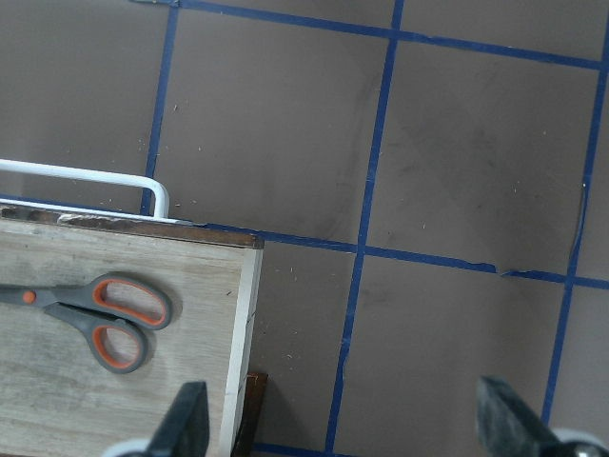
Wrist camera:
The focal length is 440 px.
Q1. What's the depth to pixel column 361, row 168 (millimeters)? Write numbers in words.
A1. four hundred eighty-nine millimetres

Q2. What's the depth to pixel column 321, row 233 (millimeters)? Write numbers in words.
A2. four hundred ninety-two millimetres

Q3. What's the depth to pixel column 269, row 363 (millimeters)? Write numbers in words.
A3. four hundred ninety-seven millimetres

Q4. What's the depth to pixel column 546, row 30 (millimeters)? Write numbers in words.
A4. four hundred eighty-three millimetres

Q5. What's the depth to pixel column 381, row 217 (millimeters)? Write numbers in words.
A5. four hundred ninety-one millimetres

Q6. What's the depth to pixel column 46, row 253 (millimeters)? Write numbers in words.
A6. three hundred seventy-eight millimetres

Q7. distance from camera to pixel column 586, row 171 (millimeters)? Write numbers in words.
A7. four hundred eighty-nine millimetres

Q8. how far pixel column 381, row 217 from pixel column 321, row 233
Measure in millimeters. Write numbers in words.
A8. sixty-nine millimetres

